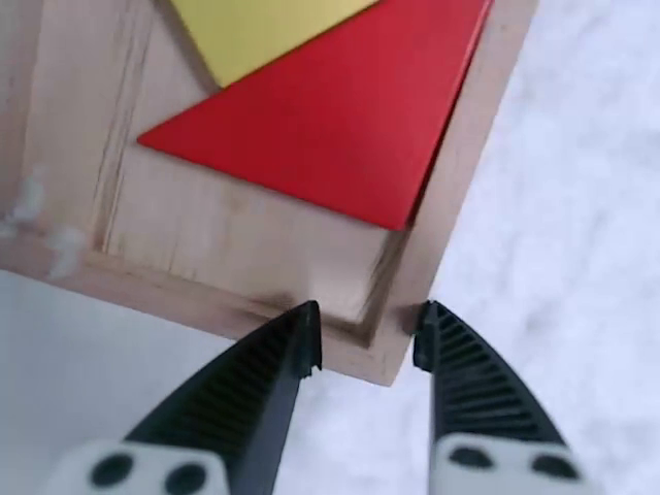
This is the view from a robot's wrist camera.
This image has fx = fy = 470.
Q1. Which is more close to camera, the big red triangle at (331, 135) or pixel (83, 363)?
A1. the big red triangle at (331, 135)

Q2. Let me know the depth of pixel (404, 400). Round it.
A2. 0.15 metres

Q3. Tell me the distance between the camera and pixel (140, 252). Round it.
A3. 0.14 metres

Q4. Pick the farther one: pixel (202, 448) or pixel (467, 291).
A4. pixel (467, 291)

Q5. Is the distance from the camera to pixel (137, 468) greater than the distance to pixel (202, 255)?
A5. no

